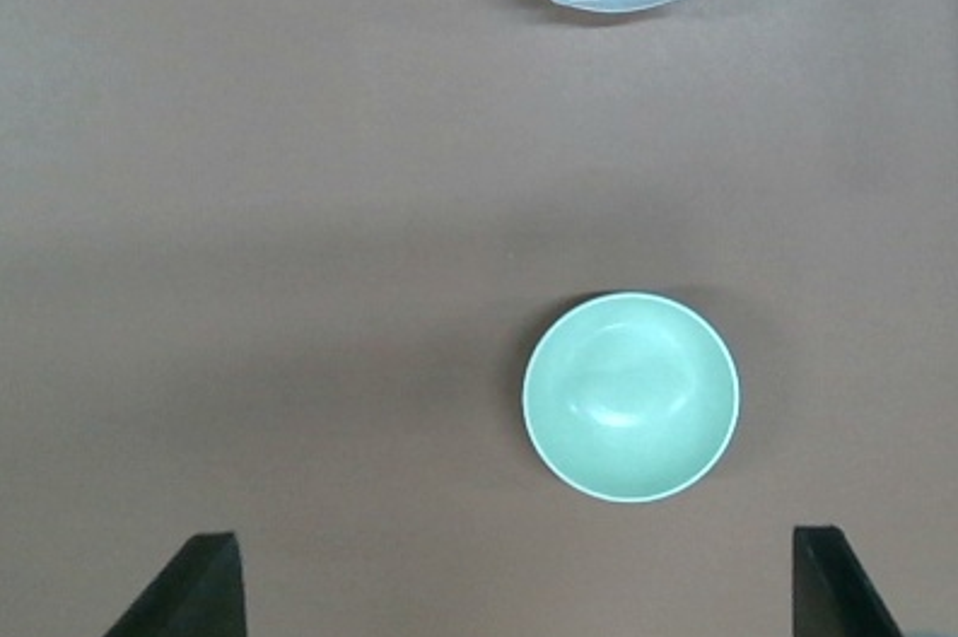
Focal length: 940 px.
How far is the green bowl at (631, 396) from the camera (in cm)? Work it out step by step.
Actual span ~ 13.7 cm
Edges: (524, 396), (737, 396)
Span in the image = 737 - 524 = 213 px
Distance = focal length * actual span / span in the image = 940 * 13.7 / 213 = 60.5 cm
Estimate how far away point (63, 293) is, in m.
0.632
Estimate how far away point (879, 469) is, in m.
0.645
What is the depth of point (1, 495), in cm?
65.0
